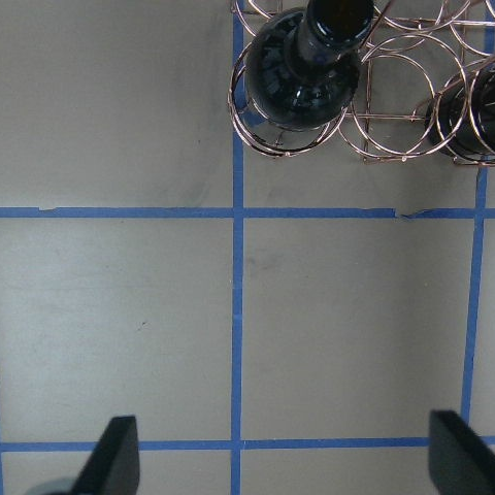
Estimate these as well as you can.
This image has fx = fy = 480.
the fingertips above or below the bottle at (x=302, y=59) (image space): below
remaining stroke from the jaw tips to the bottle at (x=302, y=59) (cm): 10.4
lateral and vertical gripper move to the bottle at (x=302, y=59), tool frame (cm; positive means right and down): +1.8, -14.9
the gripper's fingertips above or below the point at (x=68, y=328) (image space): below
